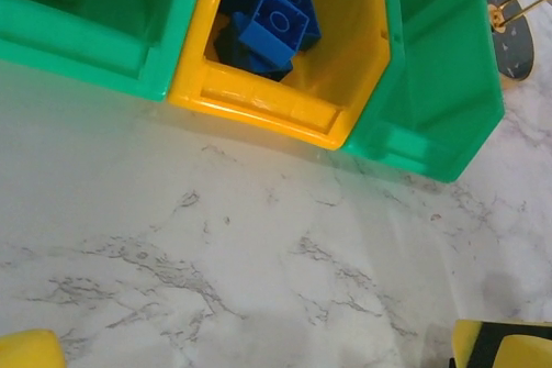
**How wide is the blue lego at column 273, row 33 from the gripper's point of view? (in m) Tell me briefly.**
Just about 0.032m.

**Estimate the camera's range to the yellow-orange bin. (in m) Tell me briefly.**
0.268m from the camera.

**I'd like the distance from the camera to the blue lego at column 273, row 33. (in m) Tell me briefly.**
0.251m, roughly.

